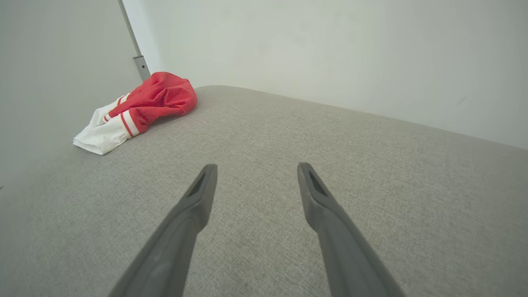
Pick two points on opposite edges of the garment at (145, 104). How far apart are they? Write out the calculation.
True size ≈ 21.7 cm
Edge pixels: (73, 141), (190, 83)
Size in the image = √((190 - 73)² + (141 - 83)²) = 131 px
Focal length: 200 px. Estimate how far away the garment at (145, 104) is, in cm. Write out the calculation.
Distance from the camera = focal length × true size / size in the image = 200 × 21.7 / 131 = 33.1 cm
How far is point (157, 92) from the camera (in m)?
0.34
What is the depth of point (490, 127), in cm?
36.6
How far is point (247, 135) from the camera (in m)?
0.28
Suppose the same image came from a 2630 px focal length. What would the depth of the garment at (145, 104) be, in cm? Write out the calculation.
Distance from the camera = focal length × true size / size in the image = 2630 × 21.7 / 131 = 435.7 cm
